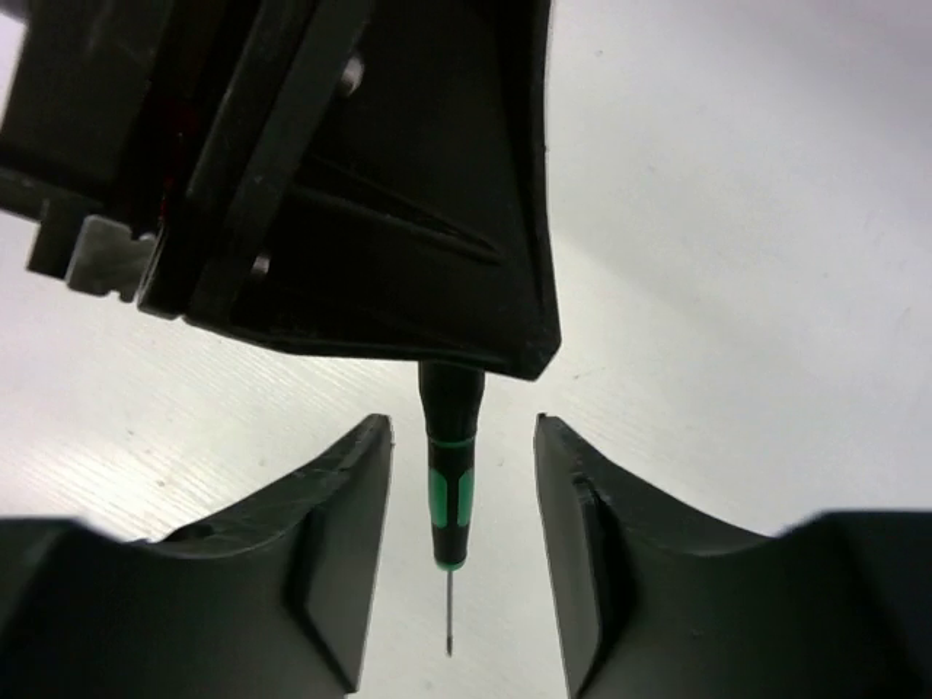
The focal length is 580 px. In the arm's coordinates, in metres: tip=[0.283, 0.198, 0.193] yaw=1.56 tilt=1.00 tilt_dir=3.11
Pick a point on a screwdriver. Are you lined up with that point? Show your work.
Screwdriver: pixel (452, 389)
Going straight down, the gripper lands at: (461, 427)
Gap right in the image ≈ -0.002 m
Gap up in the image ≈ 0.009 m
Image right, in the arm's axes = (cos(yaw), sin(yaw)) = (cos(1.56), sin(1.56)) = (0.011, 1.000)
Image up, in the arm's axes = (-sin(yaw), cos(yaw)) = (-1.000, 0.011)
Move = gap right × image right + gap up × image up = -0.002 × (0.011, 1.000) + 0.009 × (-1.000, 0.011) = (-0.009, -0.002) m
New position = tip + move = (0.283, 0.198) + (-0.009, -0.002) = (0.274, 0.196) m
Distance to move = √((-0.009)² + (-0.002)²) = 0.009 m
Lined up (within 0.02 m)? 0.009 < 0.02, so yes
